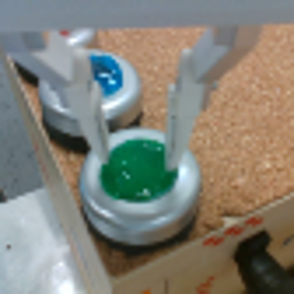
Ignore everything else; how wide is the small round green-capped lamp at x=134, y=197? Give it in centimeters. about 6.1 cm
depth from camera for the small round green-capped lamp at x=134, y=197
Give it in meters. about 0.184 m
